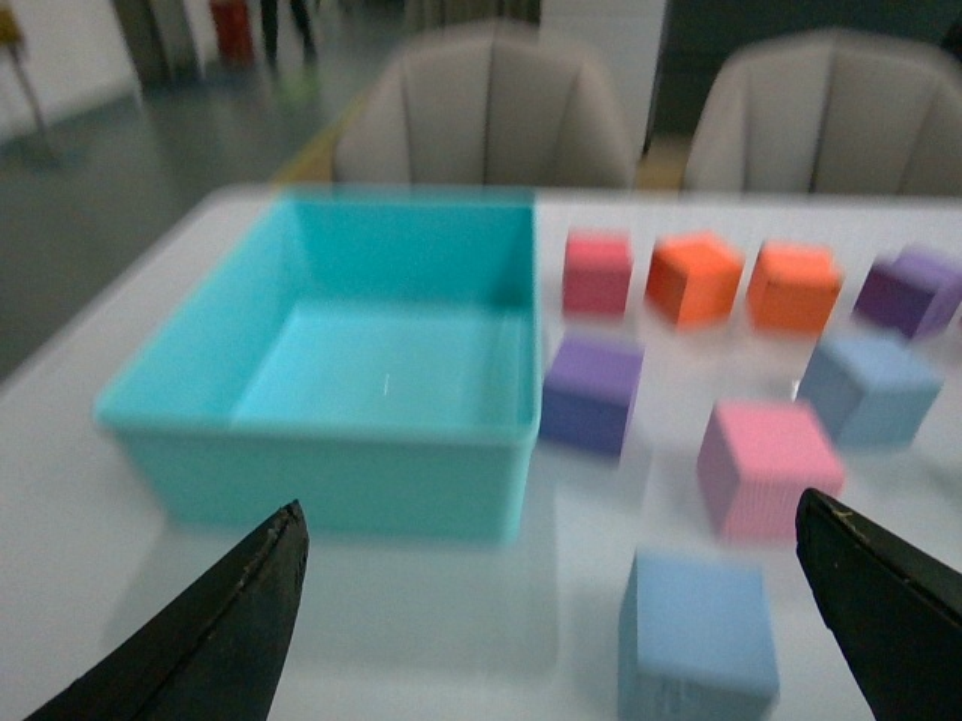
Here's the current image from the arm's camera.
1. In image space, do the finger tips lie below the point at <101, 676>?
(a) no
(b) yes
(a) no
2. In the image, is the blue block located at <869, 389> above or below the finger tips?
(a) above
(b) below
(a) above
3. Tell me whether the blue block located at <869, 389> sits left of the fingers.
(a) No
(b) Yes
(a) No
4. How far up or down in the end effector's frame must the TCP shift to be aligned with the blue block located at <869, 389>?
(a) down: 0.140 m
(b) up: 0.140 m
(a) down: 0.140 m
